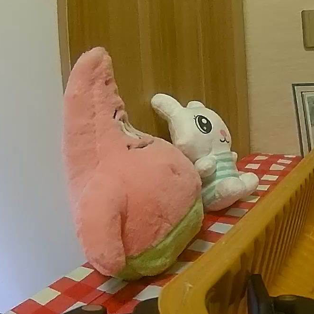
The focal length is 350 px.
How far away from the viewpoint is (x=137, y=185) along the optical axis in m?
0.330

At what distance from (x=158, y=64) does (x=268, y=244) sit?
1.358 feet

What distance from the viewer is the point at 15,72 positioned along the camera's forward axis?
48.1 centimetres

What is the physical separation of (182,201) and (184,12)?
0.377 m

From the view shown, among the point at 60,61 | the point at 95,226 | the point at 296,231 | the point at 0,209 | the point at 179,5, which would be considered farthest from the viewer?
the point at 0,209

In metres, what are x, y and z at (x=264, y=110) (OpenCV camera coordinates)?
(0.252, -0.115, 0.802)

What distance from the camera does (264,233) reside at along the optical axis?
0.510 feet

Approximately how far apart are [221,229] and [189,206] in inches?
4.81

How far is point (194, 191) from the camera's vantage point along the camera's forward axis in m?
0.365

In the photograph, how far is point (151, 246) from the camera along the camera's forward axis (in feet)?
1.096

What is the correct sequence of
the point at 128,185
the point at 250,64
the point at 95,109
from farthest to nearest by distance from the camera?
the point at 250,64
the point at 95,109
the point at 128,185

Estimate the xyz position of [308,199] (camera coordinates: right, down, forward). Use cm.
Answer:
(11.4, 3.2, 24.8)

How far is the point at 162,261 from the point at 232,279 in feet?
0.744

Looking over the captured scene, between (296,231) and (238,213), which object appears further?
(238,213)

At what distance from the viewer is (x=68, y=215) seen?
1.550 ft

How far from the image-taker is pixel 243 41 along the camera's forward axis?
77.3 centimetres

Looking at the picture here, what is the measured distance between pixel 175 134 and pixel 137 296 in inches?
9.37

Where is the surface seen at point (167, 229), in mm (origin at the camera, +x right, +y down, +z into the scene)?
(10, 69, 337)

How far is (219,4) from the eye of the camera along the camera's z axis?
675 mm

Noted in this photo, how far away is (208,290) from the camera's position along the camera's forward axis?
108mm

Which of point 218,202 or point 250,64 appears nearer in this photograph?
point 218,202

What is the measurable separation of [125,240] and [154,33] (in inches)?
13.03

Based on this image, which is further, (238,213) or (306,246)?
(238,213)
